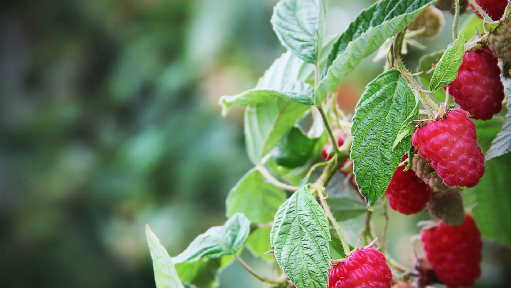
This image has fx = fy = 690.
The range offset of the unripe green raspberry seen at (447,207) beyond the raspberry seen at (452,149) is four centimetres.
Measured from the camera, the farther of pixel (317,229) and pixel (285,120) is pixel (285,120).
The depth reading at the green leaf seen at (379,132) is nineteen centimetres.
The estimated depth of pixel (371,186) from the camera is nineteen centimetres.
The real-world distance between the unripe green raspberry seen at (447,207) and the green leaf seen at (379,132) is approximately six centimetres.
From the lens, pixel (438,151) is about nineteen centimetres away.
